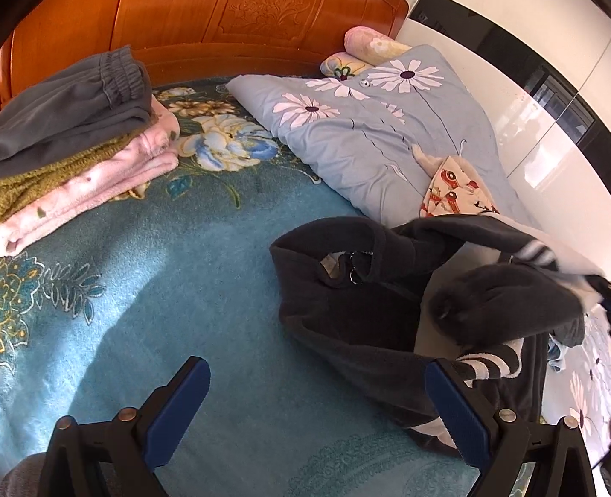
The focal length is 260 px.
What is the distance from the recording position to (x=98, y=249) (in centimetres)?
23.5

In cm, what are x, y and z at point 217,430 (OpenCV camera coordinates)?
(-7.8, 15.2, 17.6)

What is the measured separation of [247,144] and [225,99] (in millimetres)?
207

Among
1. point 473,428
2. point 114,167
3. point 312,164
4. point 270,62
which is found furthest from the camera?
point 270,62

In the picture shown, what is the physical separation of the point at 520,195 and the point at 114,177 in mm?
1763

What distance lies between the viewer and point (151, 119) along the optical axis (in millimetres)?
280

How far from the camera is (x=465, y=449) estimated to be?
0.183 feet

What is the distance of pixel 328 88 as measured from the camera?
60.6 cm

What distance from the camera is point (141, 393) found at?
0.557 ft

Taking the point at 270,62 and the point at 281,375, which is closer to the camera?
the point at 281,375

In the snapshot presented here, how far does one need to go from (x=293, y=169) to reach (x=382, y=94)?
0.48 m

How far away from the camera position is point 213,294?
0.26 metres

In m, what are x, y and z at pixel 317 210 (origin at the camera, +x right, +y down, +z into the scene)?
(0.018, -0.058, 0.395)

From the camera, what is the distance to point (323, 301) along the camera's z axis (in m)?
0.28

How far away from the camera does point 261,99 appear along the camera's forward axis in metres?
0.47

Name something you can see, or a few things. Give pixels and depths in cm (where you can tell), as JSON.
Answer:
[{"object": "teal blanket", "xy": [149, 279], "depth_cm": 24.0}, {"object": "crumpled dark fleece jacket", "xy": [354, 314]}]

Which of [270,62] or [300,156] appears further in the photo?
[270,62]

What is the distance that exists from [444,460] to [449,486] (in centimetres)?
4.1
